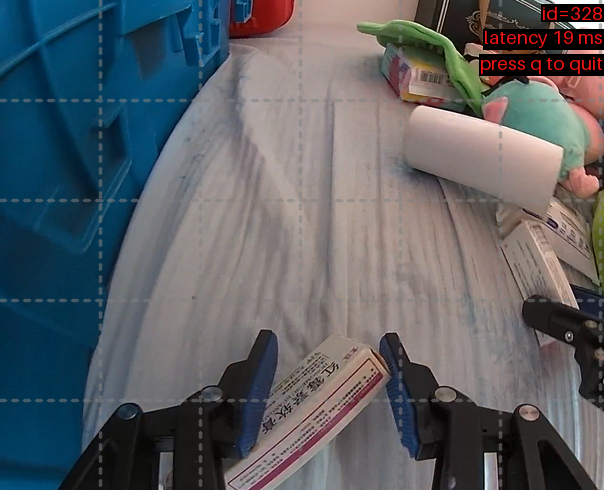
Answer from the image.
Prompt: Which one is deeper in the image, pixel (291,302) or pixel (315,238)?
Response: Pixel (315,238) is the farther one.

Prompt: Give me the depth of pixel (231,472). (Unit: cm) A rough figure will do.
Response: I'd say 7 centimeters.

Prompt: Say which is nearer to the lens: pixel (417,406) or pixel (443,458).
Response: It's pixel (443,458).

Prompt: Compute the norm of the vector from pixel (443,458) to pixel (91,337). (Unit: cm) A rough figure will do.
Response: They're about 15 centimeters apart.

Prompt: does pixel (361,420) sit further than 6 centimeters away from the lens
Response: Yep.

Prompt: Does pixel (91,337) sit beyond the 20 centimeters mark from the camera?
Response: Nope.

